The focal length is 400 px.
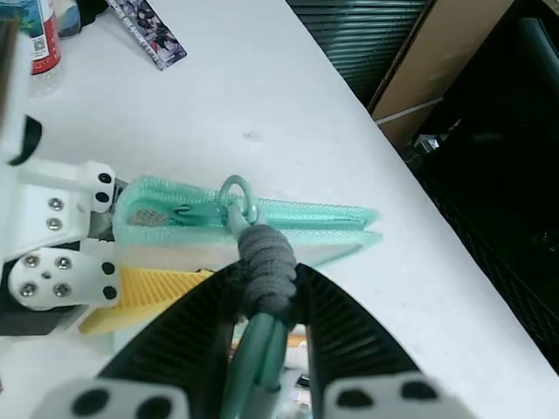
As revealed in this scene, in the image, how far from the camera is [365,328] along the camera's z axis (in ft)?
0.336

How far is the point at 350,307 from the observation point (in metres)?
0.110

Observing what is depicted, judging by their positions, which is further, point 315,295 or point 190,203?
point 190,203

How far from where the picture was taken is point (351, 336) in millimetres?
100

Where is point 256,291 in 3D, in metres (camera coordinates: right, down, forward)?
(-0.005, 0.025, 0.113)

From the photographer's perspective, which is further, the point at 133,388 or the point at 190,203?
the point at 190,203

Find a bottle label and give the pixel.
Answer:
(41, 37)

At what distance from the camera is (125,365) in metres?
0.086

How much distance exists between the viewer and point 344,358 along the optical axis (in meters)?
0.092

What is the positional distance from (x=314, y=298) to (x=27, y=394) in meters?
0.264

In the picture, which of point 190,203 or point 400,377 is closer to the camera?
point 400,377

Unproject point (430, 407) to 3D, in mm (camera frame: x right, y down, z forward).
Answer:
(30, 39, 77)

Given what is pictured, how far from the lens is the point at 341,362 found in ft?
0.298

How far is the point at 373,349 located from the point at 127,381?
56 mm

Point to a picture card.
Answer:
[151,30]

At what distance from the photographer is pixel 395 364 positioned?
9.1 centimetres

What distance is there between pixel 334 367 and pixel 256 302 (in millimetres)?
32

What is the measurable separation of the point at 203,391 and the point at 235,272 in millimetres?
41

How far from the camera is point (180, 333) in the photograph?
0.099m
